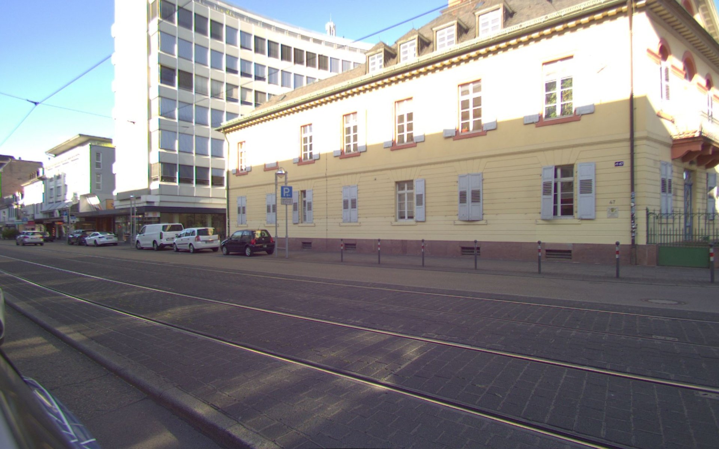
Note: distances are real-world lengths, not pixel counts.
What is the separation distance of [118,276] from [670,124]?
1997 cm

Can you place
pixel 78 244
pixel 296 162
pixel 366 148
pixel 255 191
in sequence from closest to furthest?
1. pixel 366 148
2. pixel 296 162
3. pixel 255 191
4. pixel 78 244

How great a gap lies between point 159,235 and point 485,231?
2270cm

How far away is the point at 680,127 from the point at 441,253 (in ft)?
33.7

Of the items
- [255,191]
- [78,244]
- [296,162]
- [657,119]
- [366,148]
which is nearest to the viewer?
[657,119]

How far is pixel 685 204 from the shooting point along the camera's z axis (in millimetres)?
14693

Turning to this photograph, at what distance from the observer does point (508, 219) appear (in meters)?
15.5

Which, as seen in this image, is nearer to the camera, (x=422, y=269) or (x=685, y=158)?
(x=422, y=269)

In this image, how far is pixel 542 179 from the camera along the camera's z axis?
14.7 m

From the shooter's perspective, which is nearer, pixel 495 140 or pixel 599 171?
pixel 599 171

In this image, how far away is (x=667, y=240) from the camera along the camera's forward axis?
13565 mm

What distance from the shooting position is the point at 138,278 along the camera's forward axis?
11.1 m

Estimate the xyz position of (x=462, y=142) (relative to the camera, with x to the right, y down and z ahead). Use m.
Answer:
(4.88, -3.52, 16.76)

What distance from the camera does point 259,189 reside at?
1035 inches

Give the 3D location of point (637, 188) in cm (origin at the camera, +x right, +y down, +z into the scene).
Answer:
(973, -117, 1281)

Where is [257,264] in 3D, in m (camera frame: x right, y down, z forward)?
(-4.28, 1.80, 16.58)

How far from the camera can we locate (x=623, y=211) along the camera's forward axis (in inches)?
515

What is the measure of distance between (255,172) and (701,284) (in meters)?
23.9

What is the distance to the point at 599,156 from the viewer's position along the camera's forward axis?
44.3ft

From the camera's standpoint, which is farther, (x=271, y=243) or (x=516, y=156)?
(x=271, y=243)

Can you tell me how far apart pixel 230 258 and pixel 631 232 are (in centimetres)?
1822

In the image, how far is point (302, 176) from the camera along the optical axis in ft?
76.9

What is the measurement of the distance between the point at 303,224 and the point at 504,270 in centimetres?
1395
